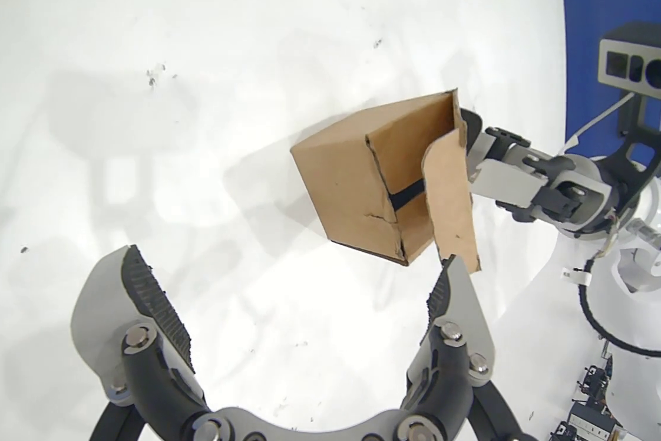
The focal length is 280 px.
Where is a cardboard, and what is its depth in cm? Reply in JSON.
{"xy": [360, 168], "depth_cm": 16.0}
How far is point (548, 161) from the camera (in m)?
0.177
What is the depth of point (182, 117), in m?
0.162
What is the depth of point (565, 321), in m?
3.420
